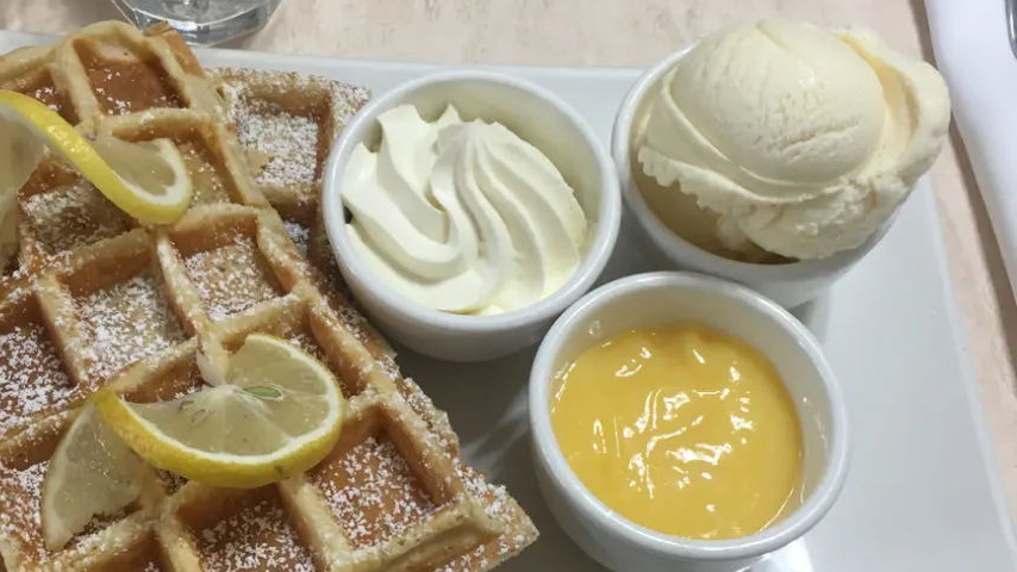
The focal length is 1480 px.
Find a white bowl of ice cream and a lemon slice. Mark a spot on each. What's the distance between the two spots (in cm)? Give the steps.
White bowl of ice cream: at (777, 153), depth ≈ 32.8 cm
Lemon slice: at (10, 157), depth ≈ 32.6 cm
Difference across the image ≈ 16.9 cm
Depth difference = 32.8 − 32.6 = 0.2 cm
Total distance = √(difference across the image² + depth difference²) = √(16.9² + 0.2²) = 16.9 cm
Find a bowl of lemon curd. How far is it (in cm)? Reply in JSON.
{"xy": [685, 427], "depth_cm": 33.0}
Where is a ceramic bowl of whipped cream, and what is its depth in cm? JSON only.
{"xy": [468, 212], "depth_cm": 34.7}
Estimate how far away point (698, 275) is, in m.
0.343
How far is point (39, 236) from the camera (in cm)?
33.6
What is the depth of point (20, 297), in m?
0.326
